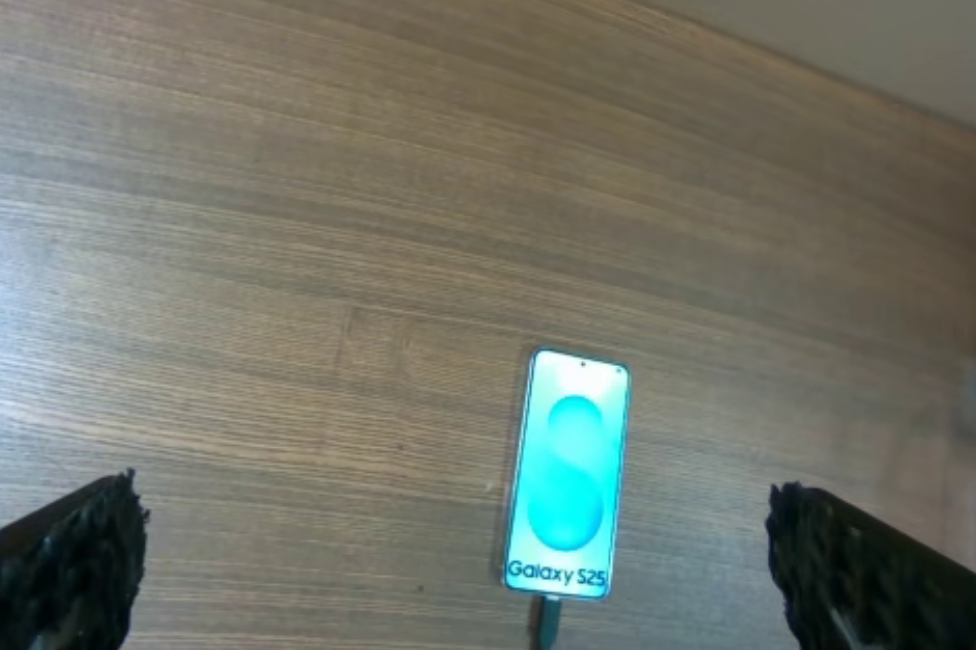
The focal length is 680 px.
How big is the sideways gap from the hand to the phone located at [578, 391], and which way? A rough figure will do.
Maybe 7 centimeters right.
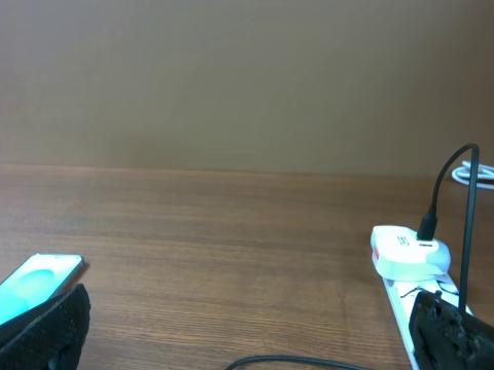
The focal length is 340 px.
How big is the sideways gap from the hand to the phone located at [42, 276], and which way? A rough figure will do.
Maybe 23 centimeters left.
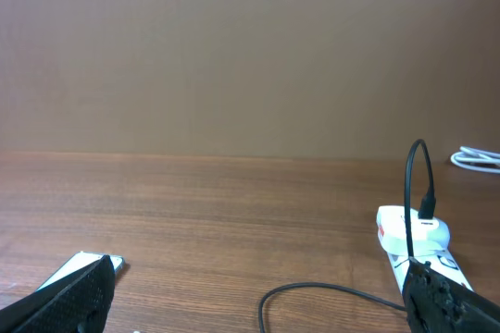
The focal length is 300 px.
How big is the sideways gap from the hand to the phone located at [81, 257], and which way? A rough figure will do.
Maybe 22 centimeters left.
